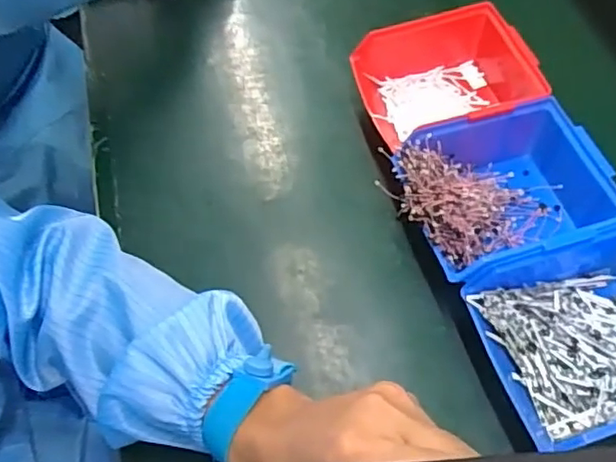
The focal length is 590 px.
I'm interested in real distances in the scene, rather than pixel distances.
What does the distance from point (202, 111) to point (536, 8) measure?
13.98 inches

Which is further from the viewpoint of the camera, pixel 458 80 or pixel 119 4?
pixel 119 4

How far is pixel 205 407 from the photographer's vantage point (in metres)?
0.320

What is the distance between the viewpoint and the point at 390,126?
0.510 meters

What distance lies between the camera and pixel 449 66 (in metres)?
0.565

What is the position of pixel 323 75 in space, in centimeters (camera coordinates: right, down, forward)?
(1.6, -15.3, 58.1)

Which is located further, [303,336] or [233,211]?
[233,211]

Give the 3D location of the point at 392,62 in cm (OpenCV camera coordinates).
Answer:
(7.7, -15.4, 53.6)

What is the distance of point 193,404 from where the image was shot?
32.2 cm

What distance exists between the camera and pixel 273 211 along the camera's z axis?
1.618ft

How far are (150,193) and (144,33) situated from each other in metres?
0.223

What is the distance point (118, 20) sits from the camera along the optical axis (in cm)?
63.8

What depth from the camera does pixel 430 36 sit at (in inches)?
20.89

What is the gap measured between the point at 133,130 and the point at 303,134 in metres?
0.158

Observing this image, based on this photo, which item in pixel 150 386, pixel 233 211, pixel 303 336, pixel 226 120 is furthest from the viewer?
pixel 226 120

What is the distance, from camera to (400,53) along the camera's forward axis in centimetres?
53.2

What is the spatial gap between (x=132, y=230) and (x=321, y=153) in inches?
6.94

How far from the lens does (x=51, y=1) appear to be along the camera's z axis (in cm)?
45.5

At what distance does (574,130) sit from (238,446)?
0.338 m

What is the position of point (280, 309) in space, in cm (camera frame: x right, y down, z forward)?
(-2.1, 6.0, 44.8)

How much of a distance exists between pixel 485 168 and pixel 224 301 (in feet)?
0.857

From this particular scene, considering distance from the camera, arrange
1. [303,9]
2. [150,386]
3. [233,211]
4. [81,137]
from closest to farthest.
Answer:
1. [150,386]
2. [233,211]
3. [303,9]
4. [81,137]

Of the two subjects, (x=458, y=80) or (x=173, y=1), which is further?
(x=173, y=1)
